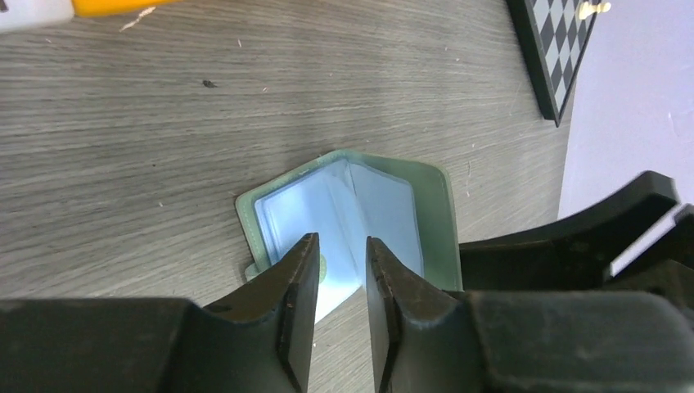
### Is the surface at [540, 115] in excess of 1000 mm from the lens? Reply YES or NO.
NO

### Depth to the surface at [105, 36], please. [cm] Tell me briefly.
From the viewpoint of this photo, the surface at [105, 36] is 13.4 cm away.

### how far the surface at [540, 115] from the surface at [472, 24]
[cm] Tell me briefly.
Taking depth into account, the surface at [540, 115] and the surface at [472, 24] are 23.9 cm apart.

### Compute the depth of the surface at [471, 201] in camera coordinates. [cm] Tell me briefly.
The distance between the lens and the surface at [471, 201] is 38.6 cm.

